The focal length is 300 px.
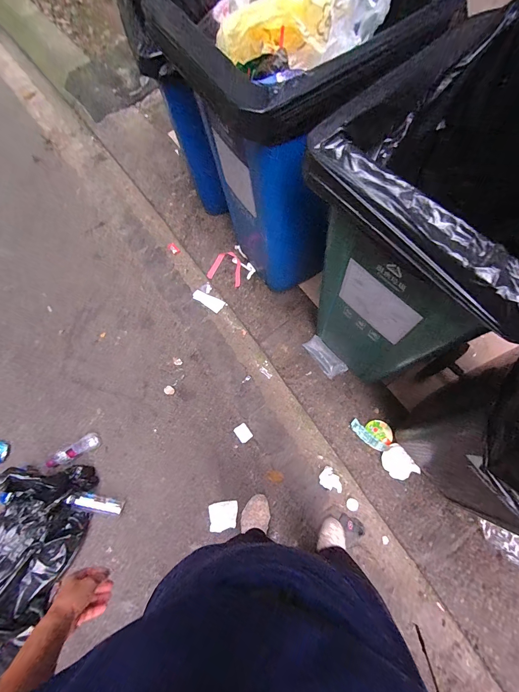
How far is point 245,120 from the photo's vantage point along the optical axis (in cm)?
54.9

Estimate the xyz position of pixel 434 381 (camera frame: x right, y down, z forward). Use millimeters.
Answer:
(623, 126, 1061)

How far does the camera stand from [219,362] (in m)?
1.30

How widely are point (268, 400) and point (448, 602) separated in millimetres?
864

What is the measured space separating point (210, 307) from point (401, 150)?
35.71 inches

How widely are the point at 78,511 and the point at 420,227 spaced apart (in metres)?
1.28

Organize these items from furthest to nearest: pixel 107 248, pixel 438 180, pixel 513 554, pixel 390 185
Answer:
pixel 107 248
pixel 513 554
pixel 438 180
pixel 390 185

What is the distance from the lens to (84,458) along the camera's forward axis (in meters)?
1.15

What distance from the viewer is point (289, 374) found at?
1234mm

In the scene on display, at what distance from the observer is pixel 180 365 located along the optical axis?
51.11 inches

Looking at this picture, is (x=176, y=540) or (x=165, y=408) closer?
(x=176, y=540)

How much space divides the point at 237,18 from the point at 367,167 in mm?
412

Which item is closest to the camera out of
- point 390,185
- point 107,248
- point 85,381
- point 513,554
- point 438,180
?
point 390,185

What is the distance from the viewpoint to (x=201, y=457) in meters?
1.18

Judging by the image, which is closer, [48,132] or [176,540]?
[176,540]

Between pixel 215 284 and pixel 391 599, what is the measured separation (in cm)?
136.3

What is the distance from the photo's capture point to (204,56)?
1.885 ft

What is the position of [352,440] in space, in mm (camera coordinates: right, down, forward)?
(344, 348, 1104)

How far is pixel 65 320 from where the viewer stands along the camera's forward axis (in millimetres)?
1401

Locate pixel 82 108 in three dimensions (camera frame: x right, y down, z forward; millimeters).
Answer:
(-1086, -1454, 1835)

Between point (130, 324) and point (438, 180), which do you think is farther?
point (130, 324)

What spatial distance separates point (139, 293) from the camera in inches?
56.38

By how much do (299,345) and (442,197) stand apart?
26.70 inches
